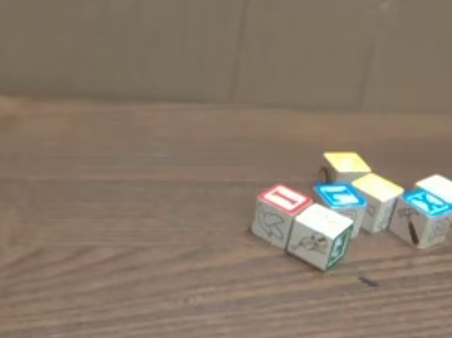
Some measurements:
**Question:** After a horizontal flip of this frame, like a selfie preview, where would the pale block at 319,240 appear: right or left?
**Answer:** left

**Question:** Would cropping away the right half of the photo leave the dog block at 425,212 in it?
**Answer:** no

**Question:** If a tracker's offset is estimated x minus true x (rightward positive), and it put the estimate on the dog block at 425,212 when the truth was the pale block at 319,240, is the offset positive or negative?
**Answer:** positive

